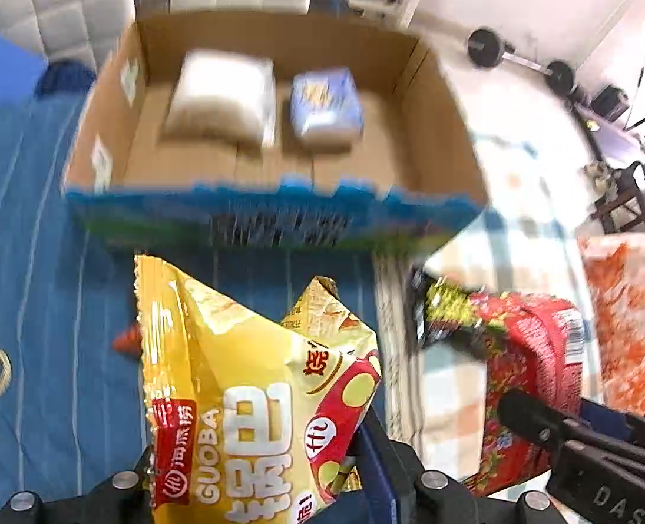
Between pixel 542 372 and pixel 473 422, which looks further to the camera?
pixel 473 422

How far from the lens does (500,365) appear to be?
0.151 metres

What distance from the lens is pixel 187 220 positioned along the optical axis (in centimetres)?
26.6

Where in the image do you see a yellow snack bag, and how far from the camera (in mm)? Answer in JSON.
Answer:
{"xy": [239, 410], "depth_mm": 75}

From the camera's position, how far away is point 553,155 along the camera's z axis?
1.734 meters

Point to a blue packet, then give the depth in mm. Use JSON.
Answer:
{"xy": [325, 103], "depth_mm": 367}

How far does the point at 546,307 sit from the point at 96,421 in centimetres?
33.5

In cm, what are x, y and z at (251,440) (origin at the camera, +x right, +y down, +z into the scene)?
(-1.6, 4.1, 7.5)

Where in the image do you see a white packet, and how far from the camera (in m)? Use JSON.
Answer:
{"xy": [221, 98], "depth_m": 0.323}

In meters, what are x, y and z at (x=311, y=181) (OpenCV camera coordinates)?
(-0.010, -0.084, 0.370)

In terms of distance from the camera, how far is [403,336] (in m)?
0.330

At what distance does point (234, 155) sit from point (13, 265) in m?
0.261

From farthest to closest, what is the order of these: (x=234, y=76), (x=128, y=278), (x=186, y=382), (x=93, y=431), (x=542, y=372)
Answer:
(x=234, y=76)
(x=128, y=278)
(x=93, y=431)
(x=542, y=372)
(x=186, y=382)

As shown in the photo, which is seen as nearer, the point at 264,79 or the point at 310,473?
the point at 310,473

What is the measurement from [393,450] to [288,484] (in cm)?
2.9

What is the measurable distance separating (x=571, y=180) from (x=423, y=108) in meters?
1.917

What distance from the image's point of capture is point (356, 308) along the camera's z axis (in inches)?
12.99

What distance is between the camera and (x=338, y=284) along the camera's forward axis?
0.335m

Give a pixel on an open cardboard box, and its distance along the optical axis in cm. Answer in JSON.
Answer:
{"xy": [445, 115], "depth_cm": 33.0}

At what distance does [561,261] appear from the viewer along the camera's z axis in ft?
1.374

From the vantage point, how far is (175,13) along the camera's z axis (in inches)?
11.92
